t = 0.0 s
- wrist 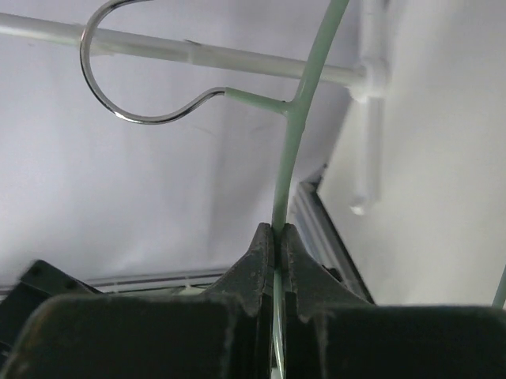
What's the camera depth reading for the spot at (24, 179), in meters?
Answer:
0.600m, roughly.
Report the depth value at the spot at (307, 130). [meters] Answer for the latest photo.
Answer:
Around 0.645m.
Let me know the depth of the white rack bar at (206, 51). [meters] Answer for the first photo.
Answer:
I'd say 0.385m.
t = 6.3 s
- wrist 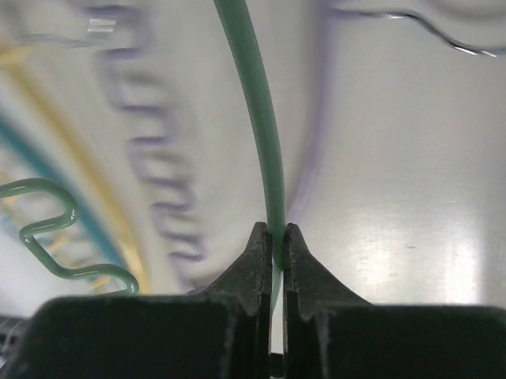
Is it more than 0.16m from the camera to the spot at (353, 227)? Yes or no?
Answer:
yes
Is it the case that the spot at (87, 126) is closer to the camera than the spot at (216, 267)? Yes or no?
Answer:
yes
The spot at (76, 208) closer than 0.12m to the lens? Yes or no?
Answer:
no
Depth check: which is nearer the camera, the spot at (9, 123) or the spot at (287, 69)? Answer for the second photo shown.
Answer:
The spot at (287, 69) is the nearer one.
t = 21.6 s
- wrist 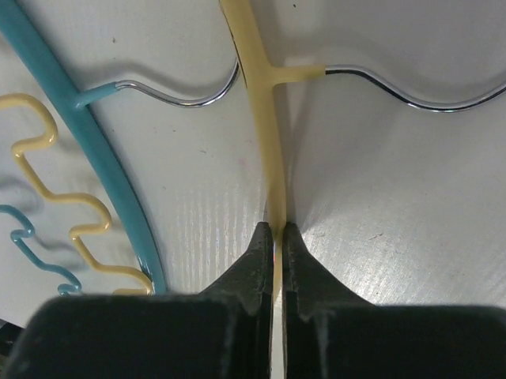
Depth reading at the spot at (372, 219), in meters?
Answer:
Looks like 0.131m.
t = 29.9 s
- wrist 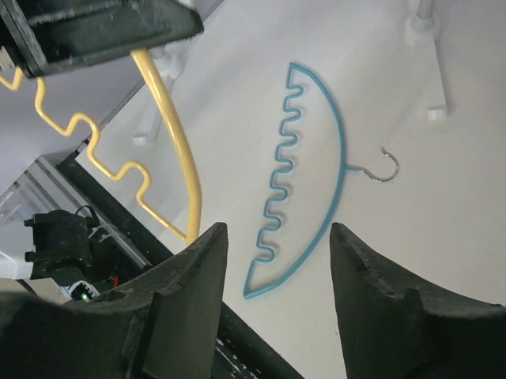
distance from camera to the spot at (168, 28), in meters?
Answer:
Its depth is about 0.200m.
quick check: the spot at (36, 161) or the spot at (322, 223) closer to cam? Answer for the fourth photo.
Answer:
That would be the spot at (322, 223).
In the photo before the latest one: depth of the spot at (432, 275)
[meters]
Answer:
0.136m, roughly.
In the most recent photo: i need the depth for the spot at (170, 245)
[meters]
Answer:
It's roughly 0.565m from the lens.
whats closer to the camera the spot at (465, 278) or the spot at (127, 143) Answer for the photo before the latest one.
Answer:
The nearer one is the spot at (465, 278).
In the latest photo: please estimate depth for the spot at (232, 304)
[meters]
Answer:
That's 0.495m.
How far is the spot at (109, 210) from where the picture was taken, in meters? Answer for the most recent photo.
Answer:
About 0.638m.
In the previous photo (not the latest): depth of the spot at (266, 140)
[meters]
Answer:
It's 0.121m away.
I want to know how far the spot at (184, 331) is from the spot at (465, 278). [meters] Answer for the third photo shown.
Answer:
Somewhere around 0.138m.
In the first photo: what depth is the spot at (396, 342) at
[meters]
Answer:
That's 0.030m.
